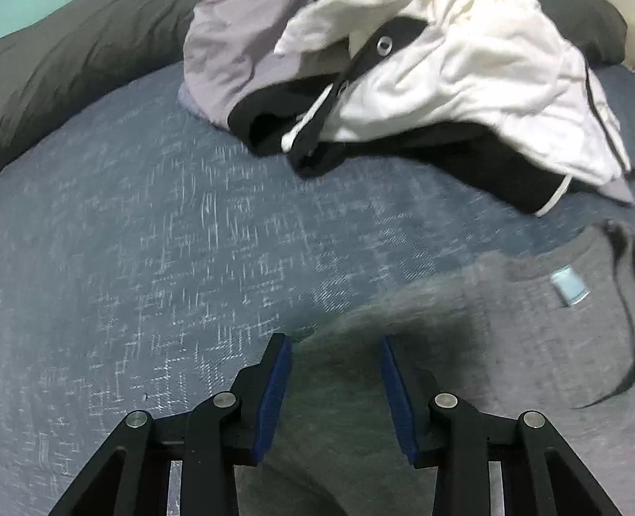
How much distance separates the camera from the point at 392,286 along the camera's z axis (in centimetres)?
16.5

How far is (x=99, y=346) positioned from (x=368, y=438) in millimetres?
163

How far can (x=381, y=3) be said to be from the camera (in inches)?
5.22

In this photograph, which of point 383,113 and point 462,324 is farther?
point 383,113

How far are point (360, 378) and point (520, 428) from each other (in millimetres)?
83

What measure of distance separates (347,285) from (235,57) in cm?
22.3

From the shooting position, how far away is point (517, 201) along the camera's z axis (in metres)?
0.188

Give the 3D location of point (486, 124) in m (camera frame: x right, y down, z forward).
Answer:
(0.113, -0.092, 0.170)

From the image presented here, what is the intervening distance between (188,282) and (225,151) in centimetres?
11.4

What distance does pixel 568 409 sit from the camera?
0.374 ft

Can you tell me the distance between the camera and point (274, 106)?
20.8cm

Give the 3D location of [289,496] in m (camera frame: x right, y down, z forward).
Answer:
(-0.015, 0.106, 0.106)

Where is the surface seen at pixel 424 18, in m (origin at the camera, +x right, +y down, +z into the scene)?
(0.064, -0.151, 0.140)

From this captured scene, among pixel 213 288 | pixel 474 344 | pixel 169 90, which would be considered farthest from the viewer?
pixel 169 90

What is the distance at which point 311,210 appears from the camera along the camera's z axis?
0.193 m

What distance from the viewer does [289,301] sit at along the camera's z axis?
162 millimetres

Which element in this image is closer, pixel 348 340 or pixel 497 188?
pixel 348 340

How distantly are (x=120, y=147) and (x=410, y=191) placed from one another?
0.903ft

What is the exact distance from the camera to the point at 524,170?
0.595 feet

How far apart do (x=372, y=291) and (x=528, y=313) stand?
9.6 centimetres

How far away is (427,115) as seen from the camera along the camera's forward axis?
0.173m

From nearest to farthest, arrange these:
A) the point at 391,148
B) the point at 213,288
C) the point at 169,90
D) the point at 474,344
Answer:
the point at 474,344, the point at 213,288, the point at 391,148, the point at 169,90

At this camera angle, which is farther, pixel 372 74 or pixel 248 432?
pixel 372 74
